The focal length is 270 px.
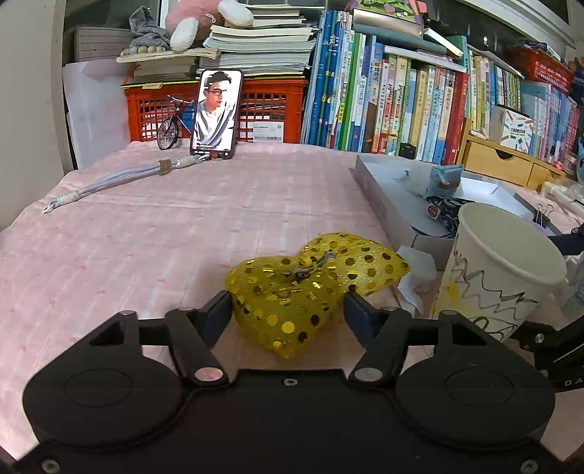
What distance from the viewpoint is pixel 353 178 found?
398 millimetres

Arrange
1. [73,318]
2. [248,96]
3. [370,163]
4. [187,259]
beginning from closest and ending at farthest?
[73,318], [187,259], [370,163], [248,96]

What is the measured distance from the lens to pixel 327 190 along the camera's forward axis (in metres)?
0.35

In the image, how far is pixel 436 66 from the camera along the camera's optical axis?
460 millimetres

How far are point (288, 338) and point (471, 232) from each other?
10.1cm

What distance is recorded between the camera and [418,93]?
509 mm

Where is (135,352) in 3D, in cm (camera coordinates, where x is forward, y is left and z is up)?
(6.1, 4.3, -3.4)

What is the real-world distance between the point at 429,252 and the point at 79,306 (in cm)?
28.6

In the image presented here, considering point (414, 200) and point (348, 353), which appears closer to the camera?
point (348, 353)

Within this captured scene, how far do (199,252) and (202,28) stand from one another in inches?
17.57

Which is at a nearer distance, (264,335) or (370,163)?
(264,335)

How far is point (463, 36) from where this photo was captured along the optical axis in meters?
0.41

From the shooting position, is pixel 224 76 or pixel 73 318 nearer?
pixel 73 318

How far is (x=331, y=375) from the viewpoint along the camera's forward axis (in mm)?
61

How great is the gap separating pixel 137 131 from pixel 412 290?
0.60 meters

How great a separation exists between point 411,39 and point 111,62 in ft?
2.05

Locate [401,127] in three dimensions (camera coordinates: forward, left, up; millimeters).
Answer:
(552, -252, 233)

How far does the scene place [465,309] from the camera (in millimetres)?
118

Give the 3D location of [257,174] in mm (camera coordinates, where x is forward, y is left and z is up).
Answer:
(385, 48, 79)

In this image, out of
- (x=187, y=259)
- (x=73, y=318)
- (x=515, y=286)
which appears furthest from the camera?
(x=187, y=259)

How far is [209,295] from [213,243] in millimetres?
66

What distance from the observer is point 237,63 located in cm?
43.4

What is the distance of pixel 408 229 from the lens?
21.8cm
